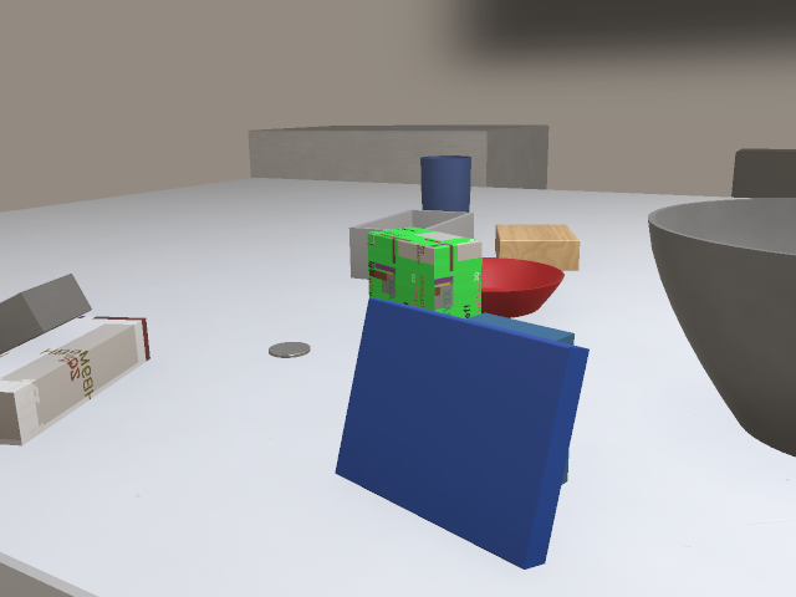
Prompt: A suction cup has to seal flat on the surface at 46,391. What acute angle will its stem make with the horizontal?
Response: 0 deg

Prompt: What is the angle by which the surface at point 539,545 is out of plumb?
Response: 0 deg

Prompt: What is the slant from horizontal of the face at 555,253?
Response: 90 deg

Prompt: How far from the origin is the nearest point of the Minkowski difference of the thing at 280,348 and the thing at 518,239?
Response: 0.255 meters

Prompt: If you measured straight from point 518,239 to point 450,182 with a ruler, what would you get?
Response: 0.202 meters

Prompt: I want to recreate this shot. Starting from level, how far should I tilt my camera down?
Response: 15 deg

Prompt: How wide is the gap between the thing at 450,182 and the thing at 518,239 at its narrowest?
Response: 0.114 meters

